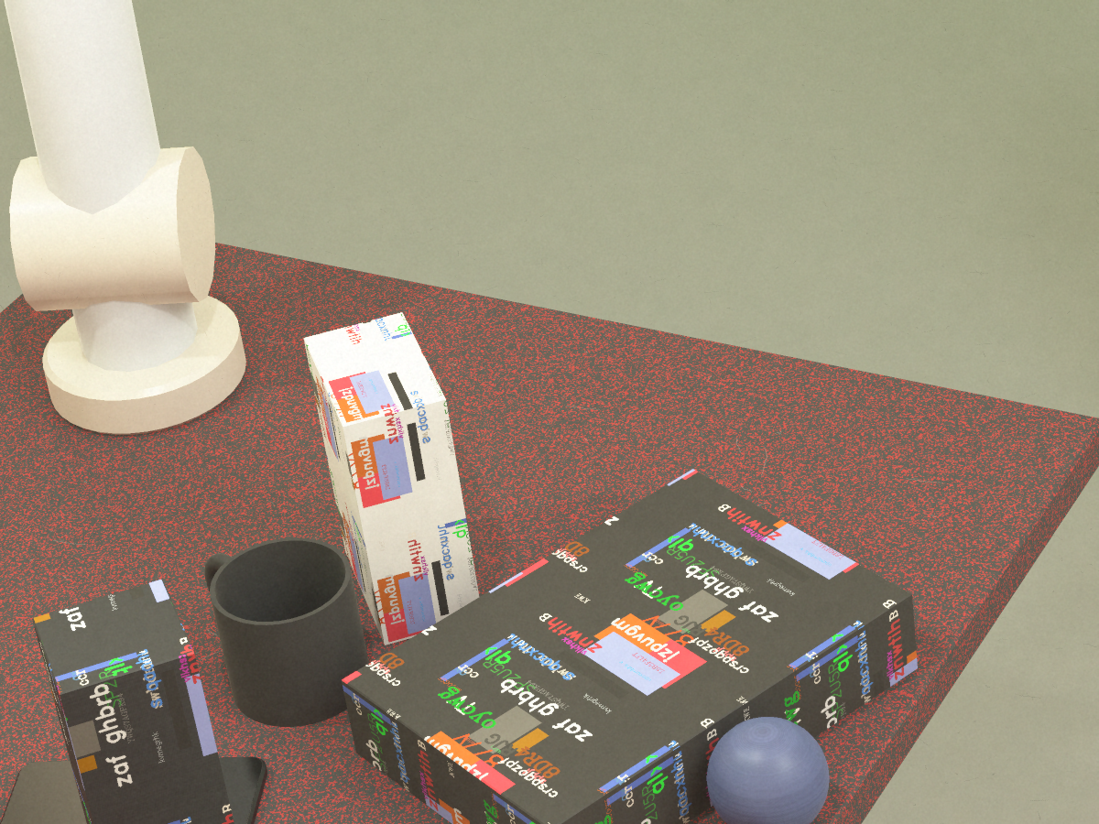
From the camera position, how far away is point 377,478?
74.83 inches

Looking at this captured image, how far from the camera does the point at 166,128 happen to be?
159.64 inches

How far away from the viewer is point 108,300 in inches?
84.97

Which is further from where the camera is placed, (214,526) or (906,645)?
(214,526)

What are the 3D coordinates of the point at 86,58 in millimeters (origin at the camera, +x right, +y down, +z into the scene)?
(-295, -225, 2070)

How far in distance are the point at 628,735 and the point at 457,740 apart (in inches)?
3.76

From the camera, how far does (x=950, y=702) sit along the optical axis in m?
2.968

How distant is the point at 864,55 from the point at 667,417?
1938 mm

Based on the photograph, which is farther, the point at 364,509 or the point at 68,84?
the point at 68,84

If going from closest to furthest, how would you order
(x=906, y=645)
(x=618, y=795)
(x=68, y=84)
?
1. (x=618, y=795)
2. (x=906, y=645)
3. (x=68, y=84)

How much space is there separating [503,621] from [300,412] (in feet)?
1.176

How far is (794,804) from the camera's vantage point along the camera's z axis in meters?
1.745

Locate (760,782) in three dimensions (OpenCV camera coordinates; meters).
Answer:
(0.113, 0.198, 1.741)

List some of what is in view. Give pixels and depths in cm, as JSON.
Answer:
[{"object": "ball", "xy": [767, 774], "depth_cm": 174.1}]

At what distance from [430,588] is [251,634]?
5.03 inches

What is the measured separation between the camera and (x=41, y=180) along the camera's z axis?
213.9cm

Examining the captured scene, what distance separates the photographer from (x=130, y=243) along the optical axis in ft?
6.960

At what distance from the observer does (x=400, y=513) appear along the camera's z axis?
191.8 centimetres
